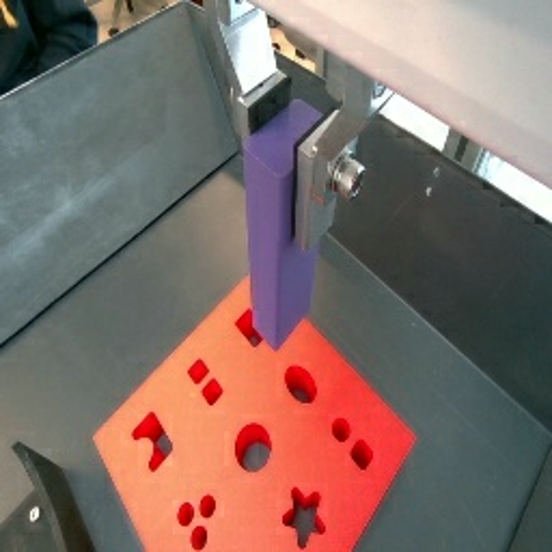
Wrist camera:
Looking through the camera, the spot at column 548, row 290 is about 32.5 cm away.
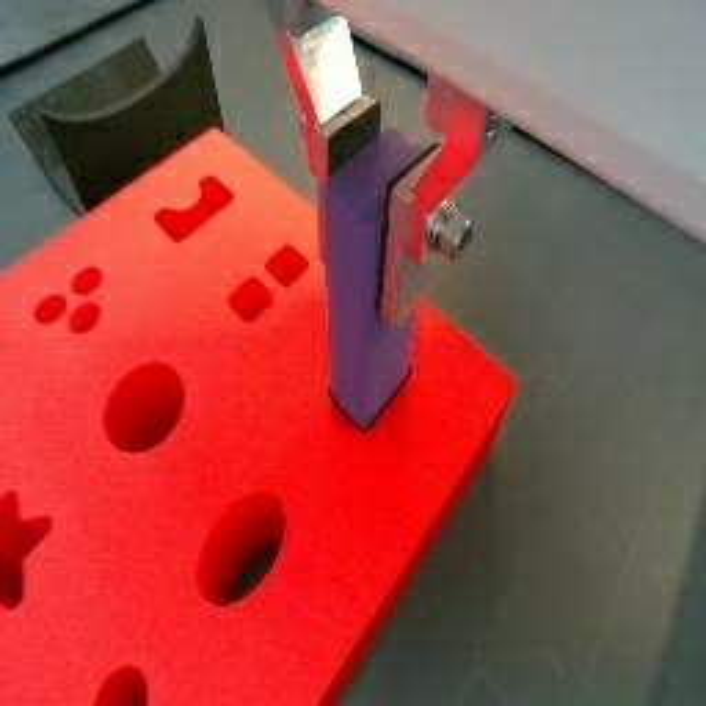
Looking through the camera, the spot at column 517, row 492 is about 22.2 cm away.
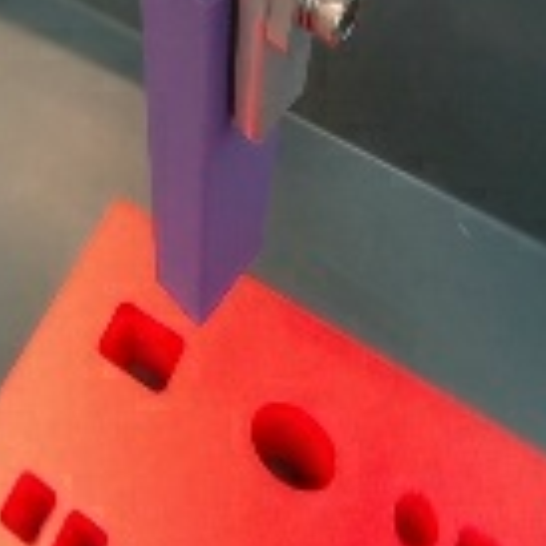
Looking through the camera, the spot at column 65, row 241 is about 35.7 cm away.
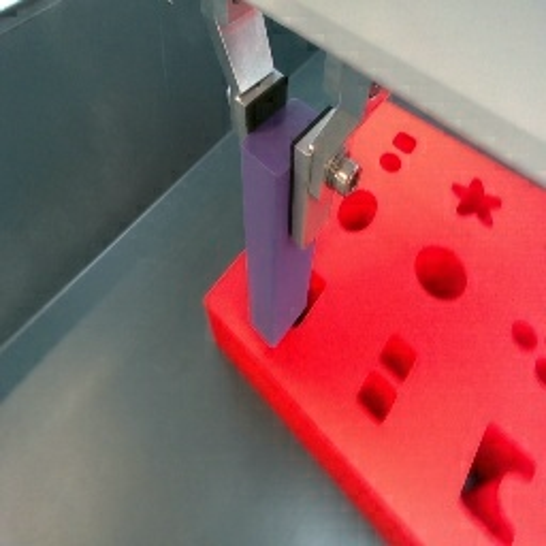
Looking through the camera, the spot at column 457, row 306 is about 22.0 cm away.
